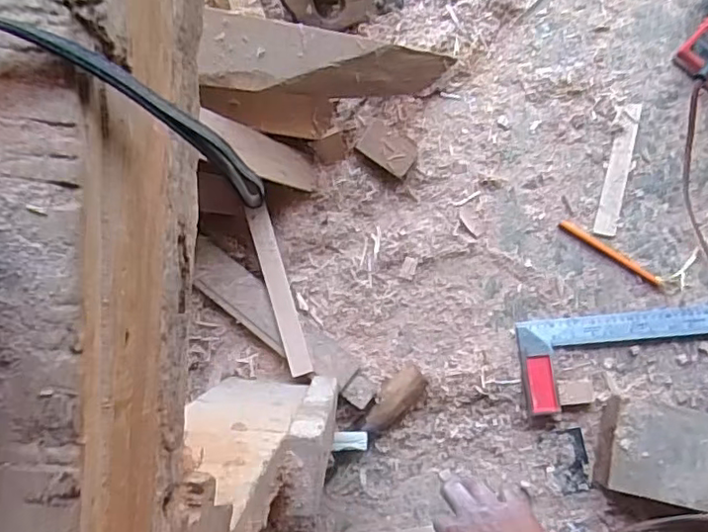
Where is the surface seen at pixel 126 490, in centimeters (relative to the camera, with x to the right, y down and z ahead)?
(-6.1, 6.0, 15.8)

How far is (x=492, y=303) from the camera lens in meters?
0.83

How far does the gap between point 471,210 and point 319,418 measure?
38.7 centimetres

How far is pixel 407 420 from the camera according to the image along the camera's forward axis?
812mm

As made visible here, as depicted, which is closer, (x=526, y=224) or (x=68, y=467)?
(x=68, y=467)

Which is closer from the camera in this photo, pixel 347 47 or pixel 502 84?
pixel 347 47

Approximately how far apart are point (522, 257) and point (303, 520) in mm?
461

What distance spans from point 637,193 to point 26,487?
0.85m

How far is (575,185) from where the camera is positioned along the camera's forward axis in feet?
2.74

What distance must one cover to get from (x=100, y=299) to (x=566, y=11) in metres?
0.88

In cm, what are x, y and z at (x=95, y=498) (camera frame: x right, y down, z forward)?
(-6.1, 5.5, 14.1)

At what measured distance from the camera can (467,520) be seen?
0.57 metres

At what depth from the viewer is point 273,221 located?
32.38 inches

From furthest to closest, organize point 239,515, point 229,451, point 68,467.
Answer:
1. point 229,451
2. point 239,515
3. point 68,467

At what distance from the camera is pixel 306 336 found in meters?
0.78

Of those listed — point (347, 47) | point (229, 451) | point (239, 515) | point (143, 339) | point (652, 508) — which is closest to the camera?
point (143, 339)

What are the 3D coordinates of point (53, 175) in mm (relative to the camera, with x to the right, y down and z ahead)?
(-70, -21, 140)

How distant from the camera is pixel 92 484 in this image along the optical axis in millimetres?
140

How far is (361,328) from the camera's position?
82.6 centimetres

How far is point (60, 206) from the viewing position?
13.9 cm

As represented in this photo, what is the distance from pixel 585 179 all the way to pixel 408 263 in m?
0.27

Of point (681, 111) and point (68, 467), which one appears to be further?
point (681, 111)

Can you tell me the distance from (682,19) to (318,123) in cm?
52.2
